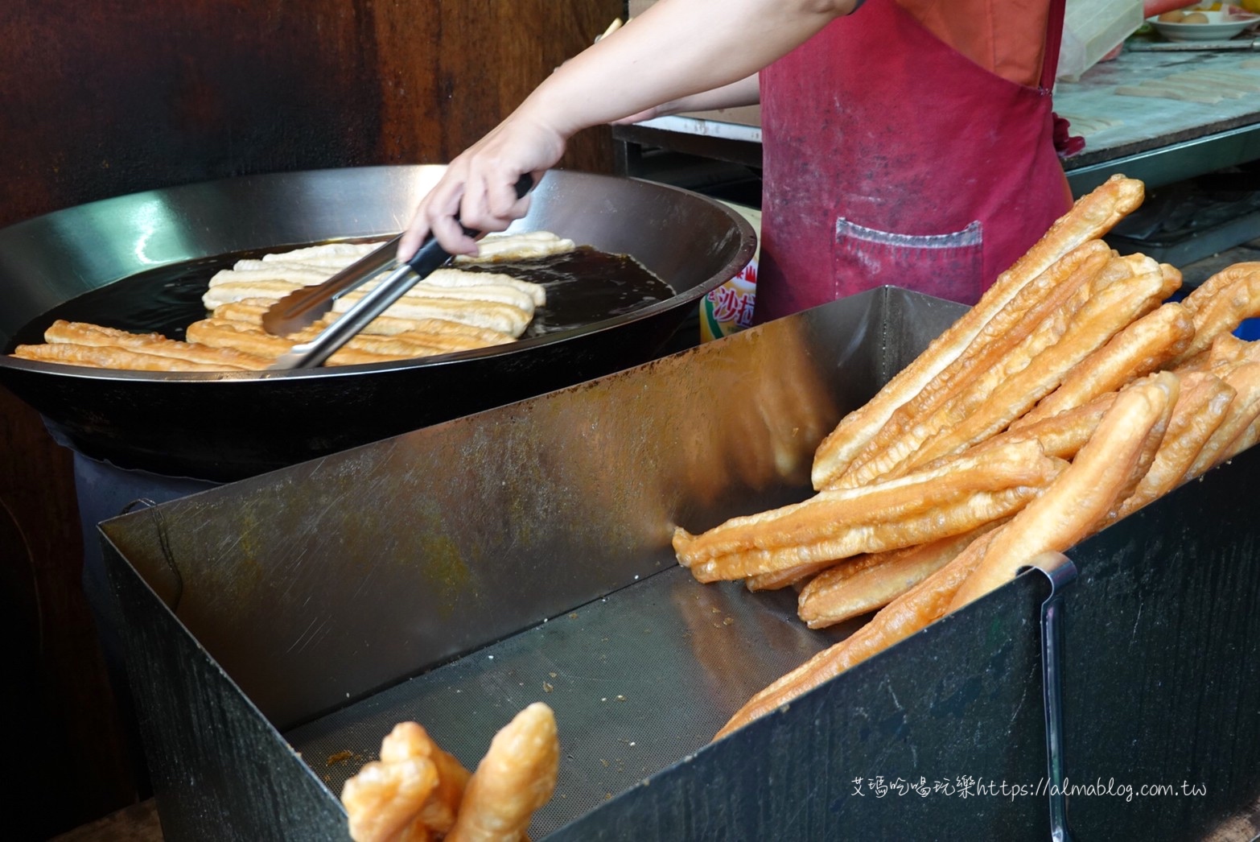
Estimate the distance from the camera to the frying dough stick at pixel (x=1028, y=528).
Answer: about 2.7 ft
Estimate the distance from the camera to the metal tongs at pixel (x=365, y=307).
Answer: about 3.5 ft
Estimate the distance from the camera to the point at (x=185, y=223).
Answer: about 4.9 ft
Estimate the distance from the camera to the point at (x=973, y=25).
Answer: about 4.2 ft
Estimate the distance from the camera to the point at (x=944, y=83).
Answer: about 4.3 ft
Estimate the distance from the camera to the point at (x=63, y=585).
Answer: about 5.2 ft
